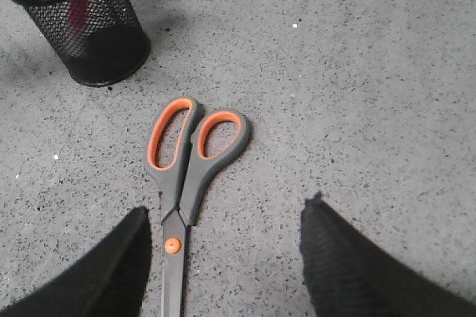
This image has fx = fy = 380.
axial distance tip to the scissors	143 mm.
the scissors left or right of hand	Left.
